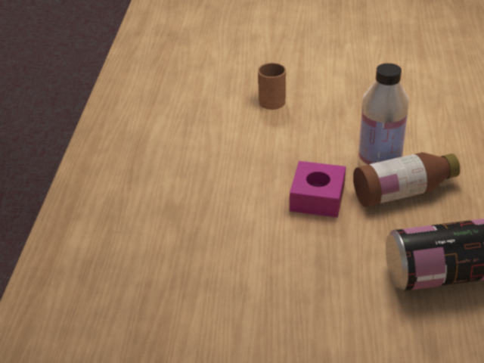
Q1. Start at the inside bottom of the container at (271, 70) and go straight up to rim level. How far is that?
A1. about 5.3 cm

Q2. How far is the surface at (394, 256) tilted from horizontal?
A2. about 90 degrees

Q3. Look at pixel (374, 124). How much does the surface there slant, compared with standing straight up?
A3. about 0 degrees

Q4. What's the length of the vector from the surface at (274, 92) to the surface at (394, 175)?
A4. about 25.2 cm

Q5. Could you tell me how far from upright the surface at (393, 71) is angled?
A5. about 89 degrees

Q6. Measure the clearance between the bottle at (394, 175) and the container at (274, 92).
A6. about 20.4 cm

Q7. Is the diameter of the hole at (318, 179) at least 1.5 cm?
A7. yes

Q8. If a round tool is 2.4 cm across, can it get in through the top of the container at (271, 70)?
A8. yes

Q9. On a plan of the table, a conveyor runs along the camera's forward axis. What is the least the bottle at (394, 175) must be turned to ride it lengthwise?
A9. about 74 degrees

